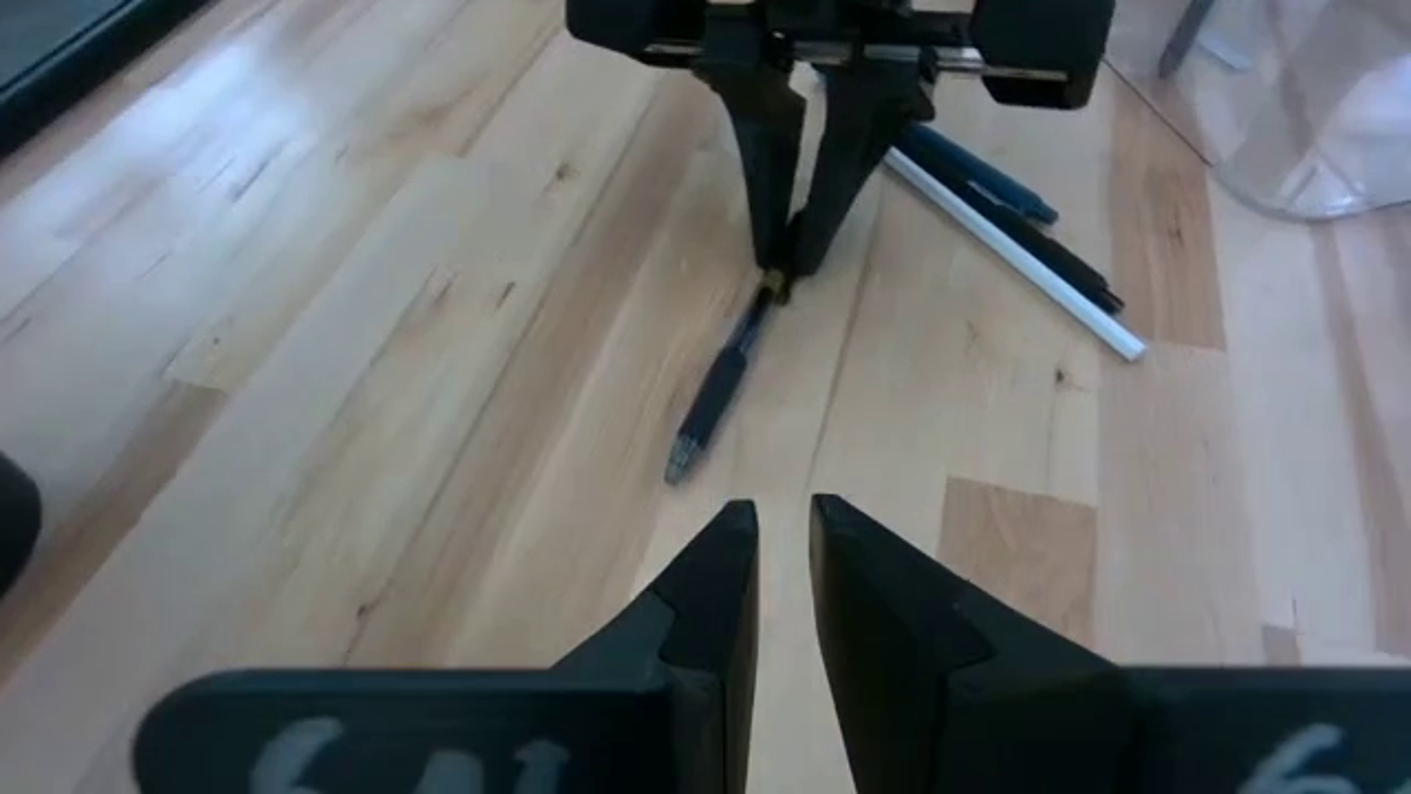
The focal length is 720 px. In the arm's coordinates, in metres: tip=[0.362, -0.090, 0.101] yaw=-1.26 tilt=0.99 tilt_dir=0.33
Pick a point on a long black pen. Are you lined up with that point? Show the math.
Long black pen: pixel (733, 360)
Spot straight below the gripper: (763, 709)
Offset right in the picture ≈ -0.006 m
Offset up in the picture ≈ 0.119 m
Picture right, in the arm's axes = (cos(yaw), sin(yaw)) = (cos(-1.26), sin(-1.26)) = (0.306, -0.952)
Picture up, in the arm's axes = (-sin(yaw), cos(yaw)) = (0.952, 0.306)
Move = offset right × picture right + offset up × picture up = -0.006 × (0.306, -0.952) + 0.119 × (0.952, 0.306) = (0.111, 0.042) m
Target = tip + move = (0.362, -0.090) + (0.111, 0.042) = (0.473, -0.048) m
Length of the move = √(0.111² + 0.042²) = 0.119 m
Lined up (within 0.02 m)? 0.119 ≥ 0.02, so no
